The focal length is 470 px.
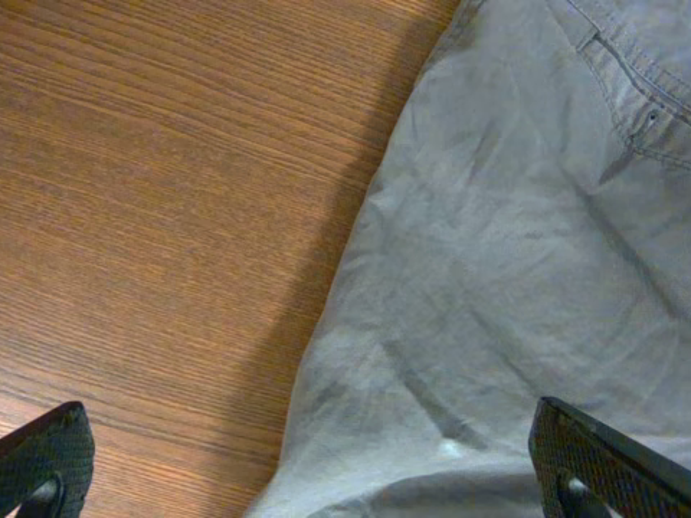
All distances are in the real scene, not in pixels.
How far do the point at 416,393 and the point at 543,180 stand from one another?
14.2cm

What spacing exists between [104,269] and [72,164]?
5.9 centimetres

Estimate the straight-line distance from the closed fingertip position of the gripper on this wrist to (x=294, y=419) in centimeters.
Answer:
17.0

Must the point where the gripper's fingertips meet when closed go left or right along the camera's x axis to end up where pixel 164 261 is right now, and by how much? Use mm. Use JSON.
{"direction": "left", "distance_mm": 92}

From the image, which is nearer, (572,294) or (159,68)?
(159,68)

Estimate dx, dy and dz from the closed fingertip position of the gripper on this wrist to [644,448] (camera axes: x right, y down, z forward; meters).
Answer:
(0.053, -0.005, -0.021)

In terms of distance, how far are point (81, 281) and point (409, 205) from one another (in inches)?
7.25

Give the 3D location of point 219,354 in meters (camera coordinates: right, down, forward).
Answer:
(-0.070, 0.053, 0.255)

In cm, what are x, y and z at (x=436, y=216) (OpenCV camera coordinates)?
(5.1, -2.4, 26.8)

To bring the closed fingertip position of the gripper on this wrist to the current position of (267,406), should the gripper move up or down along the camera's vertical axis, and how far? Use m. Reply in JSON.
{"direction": "down", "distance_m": 0.049}

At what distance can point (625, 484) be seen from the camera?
70 mm

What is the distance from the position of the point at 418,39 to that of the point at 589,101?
4.16 inches

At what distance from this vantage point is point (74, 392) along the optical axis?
9.58 inches

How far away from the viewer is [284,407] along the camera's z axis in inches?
10.27

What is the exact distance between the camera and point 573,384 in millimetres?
284

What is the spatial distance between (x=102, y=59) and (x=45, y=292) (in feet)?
0.425

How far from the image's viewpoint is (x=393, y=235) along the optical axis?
0.264 meters

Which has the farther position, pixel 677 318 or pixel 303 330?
pixel 677 318

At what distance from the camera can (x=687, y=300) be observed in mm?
294

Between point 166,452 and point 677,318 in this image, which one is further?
point 677,318

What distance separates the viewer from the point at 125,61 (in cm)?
24.5

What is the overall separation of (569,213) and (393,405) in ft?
0.493

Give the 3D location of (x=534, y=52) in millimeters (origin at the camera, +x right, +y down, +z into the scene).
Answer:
(108, -118, 273)

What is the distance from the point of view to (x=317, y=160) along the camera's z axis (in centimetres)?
26.1

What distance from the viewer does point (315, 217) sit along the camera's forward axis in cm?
26.2
